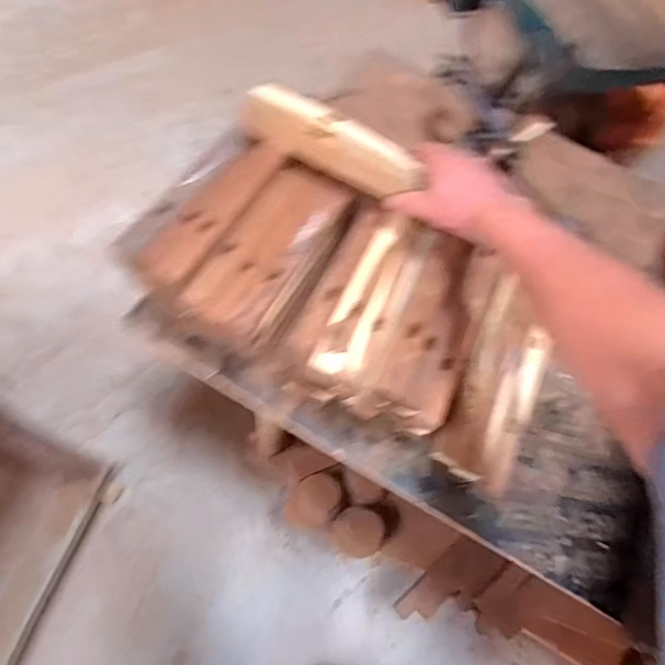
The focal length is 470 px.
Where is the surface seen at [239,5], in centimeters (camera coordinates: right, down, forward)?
(-43.5, -153.8, 219.3)

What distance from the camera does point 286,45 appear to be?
2.126m

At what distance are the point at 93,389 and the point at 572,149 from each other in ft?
4.281

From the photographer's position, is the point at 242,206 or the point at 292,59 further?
the point at 292,59

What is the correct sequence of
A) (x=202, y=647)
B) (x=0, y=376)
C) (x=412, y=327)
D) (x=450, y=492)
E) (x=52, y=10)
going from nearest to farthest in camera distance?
(x=412, y=327) < (x=450, y=492) < (x=202, y=647) < (x=0, y=376) < (x=52, y=10)

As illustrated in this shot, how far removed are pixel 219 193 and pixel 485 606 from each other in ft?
2.943

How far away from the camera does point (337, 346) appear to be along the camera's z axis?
19.31 inches

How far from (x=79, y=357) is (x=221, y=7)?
1779 millimetres

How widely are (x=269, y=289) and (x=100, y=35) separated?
1.948 metres

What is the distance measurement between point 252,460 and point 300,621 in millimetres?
397

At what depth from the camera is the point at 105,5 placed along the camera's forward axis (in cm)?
193.0

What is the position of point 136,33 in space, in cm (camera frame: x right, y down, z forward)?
(-81.1, -123.9, 193.2)

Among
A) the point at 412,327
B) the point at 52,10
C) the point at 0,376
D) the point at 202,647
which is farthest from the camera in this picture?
the point at 52,10

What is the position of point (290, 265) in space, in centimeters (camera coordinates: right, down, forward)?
(-4.7, -7.5, 52.8)

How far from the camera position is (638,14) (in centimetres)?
101.4

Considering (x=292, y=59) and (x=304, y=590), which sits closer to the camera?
(x=304, y=590)

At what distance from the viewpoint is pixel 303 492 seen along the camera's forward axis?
976mm

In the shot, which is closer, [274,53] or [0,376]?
[0,376]

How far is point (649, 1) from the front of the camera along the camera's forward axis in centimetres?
98.9

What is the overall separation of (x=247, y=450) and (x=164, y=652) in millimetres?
483

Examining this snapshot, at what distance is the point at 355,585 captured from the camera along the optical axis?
1.141m

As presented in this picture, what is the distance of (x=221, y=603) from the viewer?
1132 mm

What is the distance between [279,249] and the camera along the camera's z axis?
0.539 m
